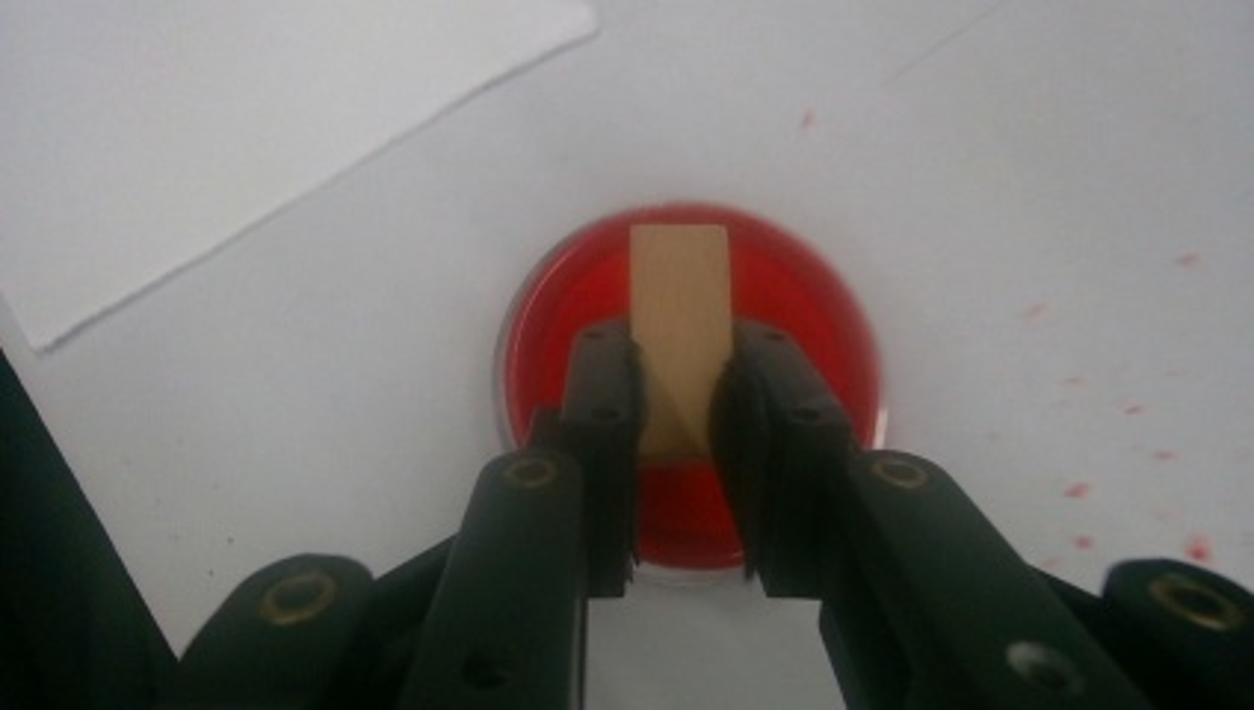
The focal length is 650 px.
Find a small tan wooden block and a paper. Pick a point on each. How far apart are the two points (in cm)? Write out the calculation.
Small tan wooden block: at (681, 264), depth ≈ 9.6 cm
Paper: at (190, 110), depth ≈ 15.6 cm
Gap in the image plane ≈ 12.4 cm
Depth gap = 15.6 - 9.6 = 6.0 cm
Straight-line distance = sqrt(gap in the image plane^2 + depth gap^2) = sqrt(12.4^2 + 6.0^2) = 13.8 cm
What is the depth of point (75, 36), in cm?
16.1
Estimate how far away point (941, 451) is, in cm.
14.2
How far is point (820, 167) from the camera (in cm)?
16.3
